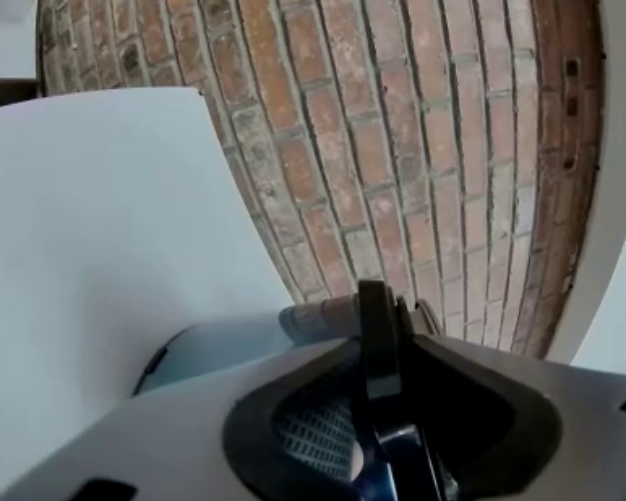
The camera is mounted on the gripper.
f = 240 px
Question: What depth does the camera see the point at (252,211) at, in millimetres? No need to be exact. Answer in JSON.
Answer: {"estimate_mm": 439}

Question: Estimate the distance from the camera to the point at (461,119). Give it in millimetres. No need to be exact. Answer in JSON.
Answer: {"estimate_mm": 304}

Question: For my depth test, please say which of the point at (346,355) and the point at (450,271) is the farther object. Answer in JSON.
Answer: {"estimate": "point at (450,271)"}

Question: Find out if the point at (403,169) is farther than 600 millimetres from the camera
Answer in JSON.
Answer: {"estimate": false}

